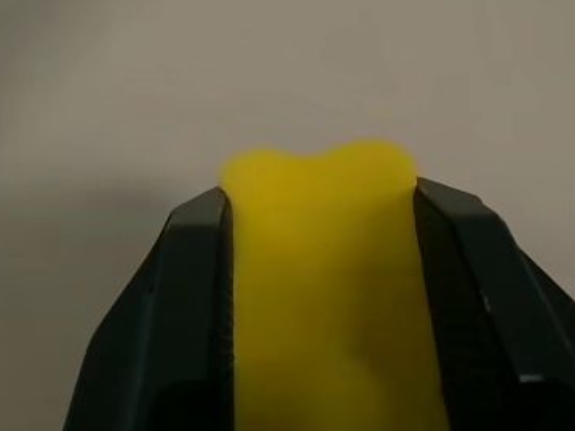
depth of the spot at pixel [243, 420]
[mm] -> The scene depth at the spot at pixel [243, 420] is 79 millimetres.
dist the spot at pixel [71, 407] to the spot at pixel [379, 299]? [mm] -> Going straight from the spot at pixel [71, 407] to the spot at pixel [379, 299] covers 43 millimetres.
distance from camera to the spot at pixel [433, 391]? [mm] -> The distance between the lens and the spot at pixel [433, 391] is 82 millimetres.
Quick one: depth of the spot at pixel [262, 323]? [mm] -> Relative to the camera, the spot at pixel [262, 323] sits at a depth of 86 millimetres.
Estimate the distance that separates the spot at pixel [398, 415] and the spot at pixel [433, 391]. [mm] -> The distance separating the spot at pixel [398, 415] and the spot at pixel [433, 391] is roughly 5 millimetres.
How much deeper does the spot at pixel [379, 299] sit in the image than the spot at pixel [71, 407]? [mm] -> The additional distance from the camera to the spot at pixel [379, 299], beyond the spot at pixel [71, 407], is 27 millimetres.
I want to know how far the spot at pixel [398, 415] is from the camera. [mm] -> The range from the camera to the spot at pixel [398, 415] is 81 millimetres.
